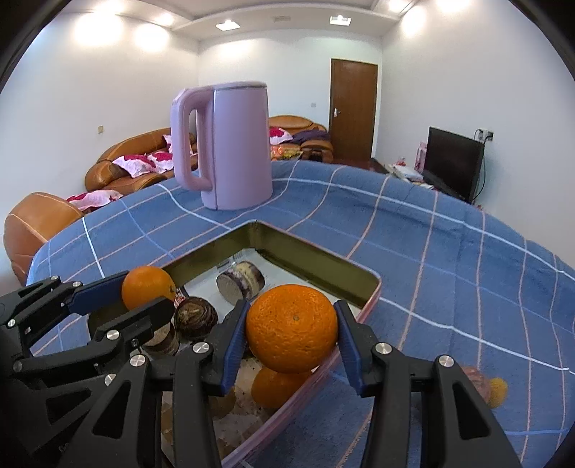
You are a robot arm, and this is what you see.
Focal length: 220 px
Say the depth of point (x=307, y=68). 301.2 cm
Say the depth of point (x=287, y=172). 41.9 cm
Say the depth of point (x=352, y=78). 304.1 cm
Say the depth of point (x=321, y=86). 319.4 cm
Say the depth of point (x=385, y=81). 278.9 cm
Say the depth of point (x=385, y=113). 302.0 cm
